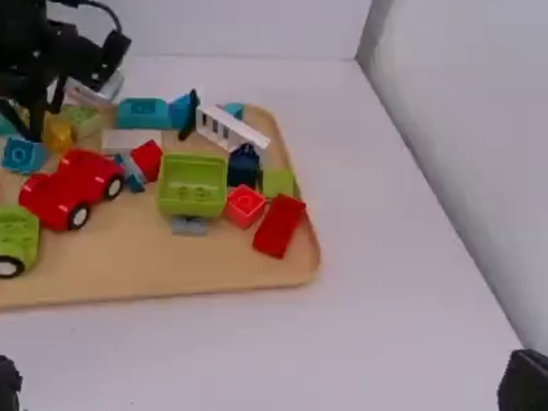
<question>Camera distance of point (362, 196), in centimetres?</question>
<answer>About 57.8 centimetres from the camera.</answer>
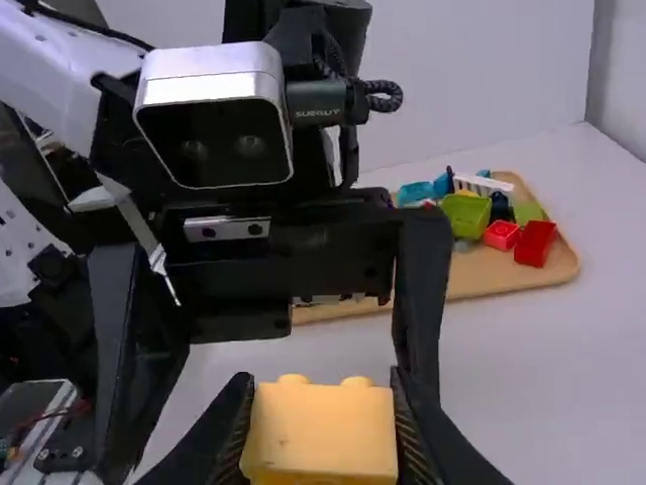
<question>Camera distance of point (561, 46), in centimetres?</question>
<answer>About 65.3 centimetres from the camera.</answer>
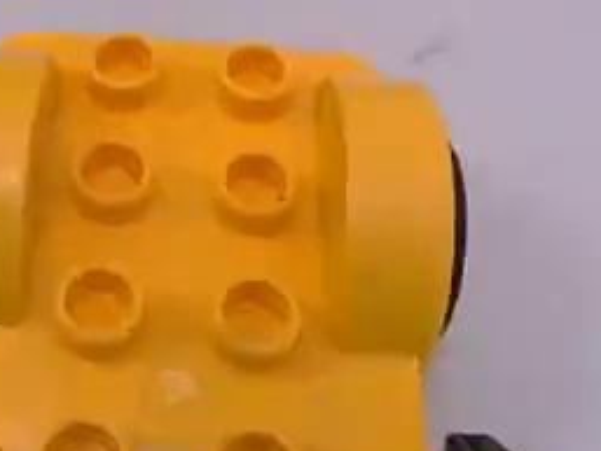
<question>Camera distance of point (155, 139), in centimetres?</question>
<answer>About 10.1 centimetres from the camera.</answer>
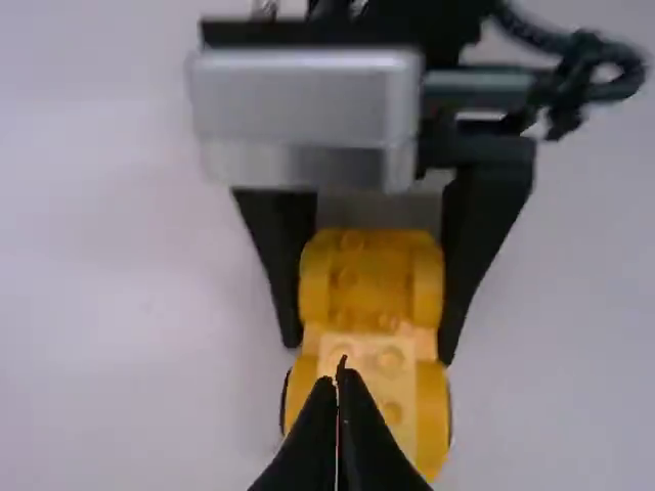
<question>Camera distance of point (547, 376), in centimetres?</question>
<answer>About 16.5 centimetres from the camera.</answer>
